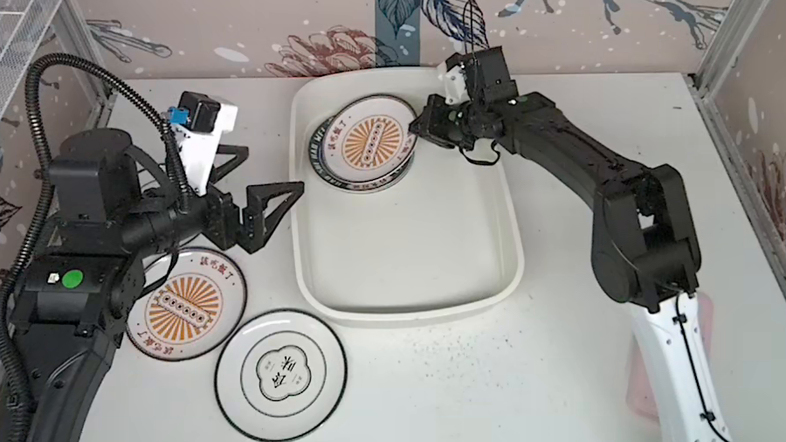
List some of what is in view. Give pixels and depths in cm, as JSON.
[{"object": "front white black-line plate", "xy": [281, 375], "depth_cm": 87.1}]
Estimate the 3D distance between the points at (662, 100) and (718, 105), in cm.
13.9
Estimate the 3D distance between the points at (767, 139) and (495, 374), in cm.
64.2
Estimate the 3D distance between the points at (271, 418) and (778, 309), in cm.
75.5
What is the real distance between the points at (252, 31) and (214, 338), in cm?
56.2
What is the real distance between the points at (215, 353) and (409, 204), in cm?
37.9
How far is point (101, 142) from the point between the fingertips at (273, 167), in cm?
20.1
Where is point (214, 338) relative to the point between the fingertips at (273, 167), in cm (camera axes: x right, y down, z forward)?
-11.6, 25.2, 20.5
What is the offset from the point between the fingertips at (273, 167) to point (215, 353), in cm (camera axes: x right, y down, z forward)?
-11.0, 26.8, 18.8
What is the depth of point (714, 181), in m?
1.10
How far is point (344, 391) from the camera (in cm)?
84.9
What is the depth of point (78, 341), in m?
0.47
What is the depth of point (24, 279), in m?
0.49
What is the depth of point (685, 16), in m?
1.17
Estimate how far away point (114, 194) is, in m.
0.54
